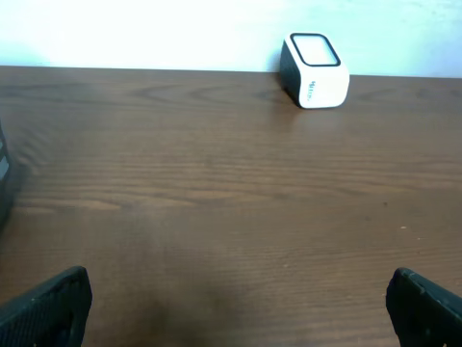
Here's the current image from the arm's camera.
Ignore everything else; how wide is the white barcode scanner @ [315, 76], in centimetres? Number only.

11.5

